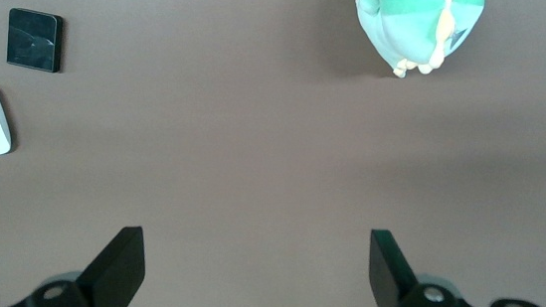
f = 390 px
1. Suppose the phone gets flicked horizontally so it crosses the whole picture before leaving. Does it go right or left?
Right
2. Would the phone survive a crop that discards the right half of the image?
Yes
